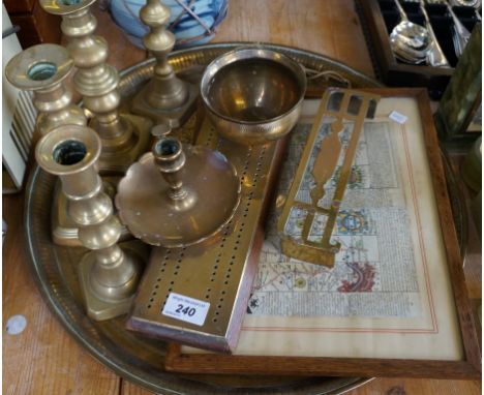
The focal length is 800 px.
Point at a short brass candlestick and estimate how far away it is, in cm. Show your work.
Pixel: (91, 220)
Opposite edges: (62, 127), (120, 313)
Apparent size = √((120 − 62)² + (313 − 127)²) = 195 px
Actual size ≈ 17.7 cm
Depth = focal length × actual size / apparent size = 800 × 17.7 / 195 = 72.6 cm
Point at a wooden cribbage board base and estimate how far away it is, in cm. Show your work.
Pixel: (214, 257)
Opposite edges: (175, 340), (266, 144)
Apparent size = √((266 − 175)² + (340 − 144)²) = 216 px
Actual size ≈ 21.4 cm
Depth = focal length × actual size / apparent size = 800 × 21.4 / 216 = 79.3 cm
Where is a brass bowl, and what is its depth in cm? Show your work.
Pixel: (253, 94)
Opposite edges: (202, 96), (304, 92)
Apparent size = √((304 − 202)² + (96 − 92)²) = 102 px
Actual size ≈ 11.6 cm
Depth = focal length × actual size / apparent size = 800 × 11.6 / 102 = 91.0 cm
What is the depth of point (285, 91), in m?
0.901
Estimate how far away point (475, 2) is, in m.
1.123
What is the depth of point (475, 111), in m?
0.929
